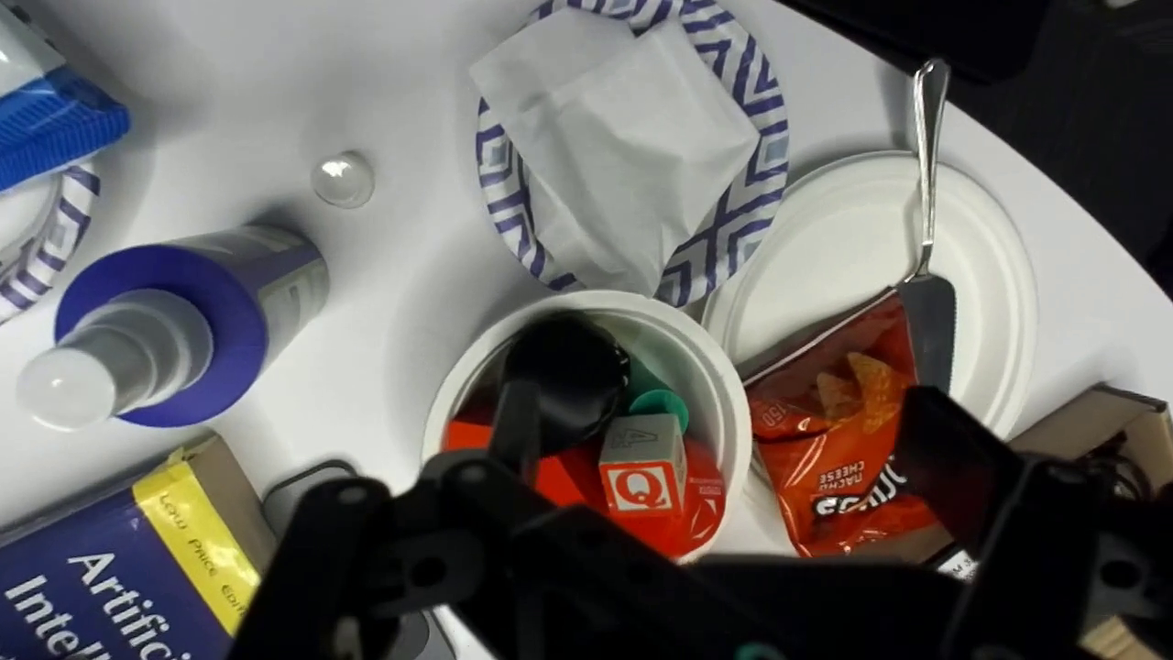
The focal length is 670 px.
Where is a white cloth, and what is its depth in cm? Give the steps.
Pixel: (629, 129)
Endpoints: (530, 202), (711, 72)
Span in the image = sqrt((711 - 530)^2 + (202 - 72)^2) = 223 px
Actual span ≈ 10.0 cm
Distance = focal length * actual span / span in the image = 670 * 10.0 / 223 = 30.0 cm
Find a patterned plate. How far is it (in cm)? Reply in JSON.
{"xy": [715, 253], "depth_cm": 32.7}
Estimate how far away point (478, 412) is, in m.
0.291
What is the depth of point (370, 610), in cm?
9.7
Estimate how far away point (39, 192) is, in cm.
28.1
